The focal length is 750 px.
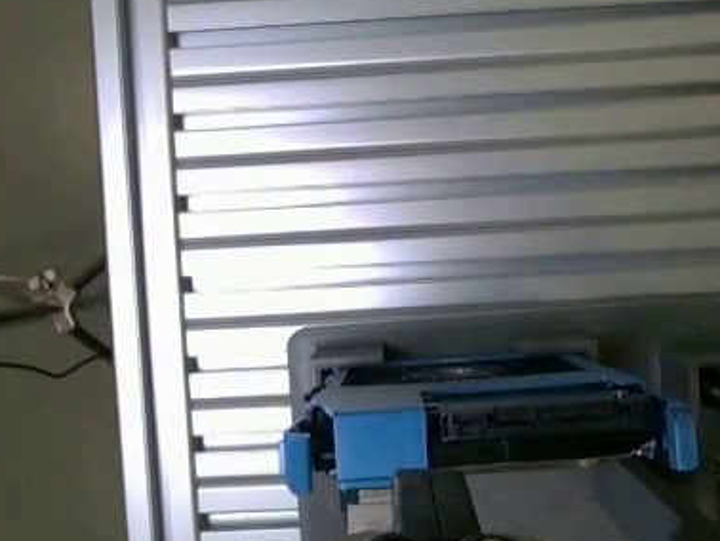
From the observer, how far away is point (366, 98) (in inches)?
14.59

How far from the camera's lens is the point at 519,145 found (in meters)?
0.367

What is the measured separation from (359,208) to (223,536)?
17.9 cm

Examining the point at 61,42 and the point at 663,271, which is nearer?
the point at 663,271

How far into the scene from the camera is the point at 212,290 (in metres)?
0.378

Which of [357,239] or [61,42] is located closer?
[357,239]

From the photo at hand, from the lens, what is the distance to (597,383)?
0.243m

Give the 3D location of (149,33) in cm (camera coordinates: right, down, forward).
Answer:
(-10.4, -11.8, 37.5)

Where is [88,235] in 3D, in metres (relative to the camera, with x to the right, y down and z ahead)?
(-0.458, -0.059, 1.271)

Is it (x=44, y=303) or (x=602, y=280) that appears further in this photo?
(x=44, y=303)

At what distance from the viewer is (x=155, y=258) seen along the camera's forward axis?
37.8 centimetres

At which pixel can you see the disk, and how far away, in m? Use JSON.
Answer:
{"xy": [484, 425], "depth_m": 0.215}

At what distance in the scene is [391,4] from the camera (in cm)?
36.9

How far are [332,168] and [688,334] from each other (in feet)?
0.631

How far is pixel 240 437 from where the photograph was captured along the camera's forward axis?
0.377 meters

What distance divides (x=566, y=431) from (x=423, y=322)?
0.517 feet

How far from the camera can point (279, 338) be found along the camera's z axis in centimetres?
37.4

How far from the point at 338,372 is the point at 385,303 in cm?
6.4
